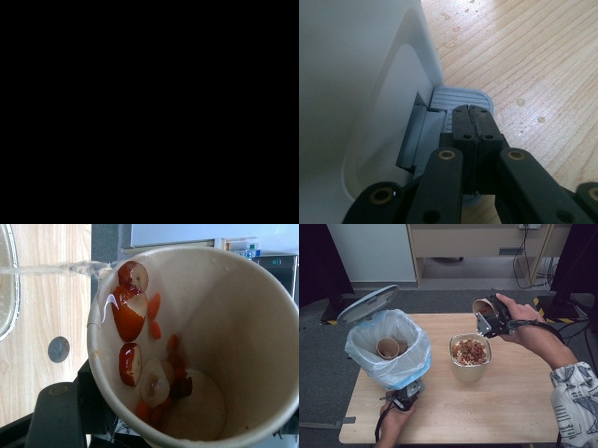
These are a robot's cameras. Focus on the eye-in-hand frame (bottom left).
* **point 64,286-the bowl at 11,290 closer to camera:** The bowl at 11,290
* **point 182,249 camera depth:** 10 centimeters
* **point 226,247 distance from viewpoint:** 132 centimeters
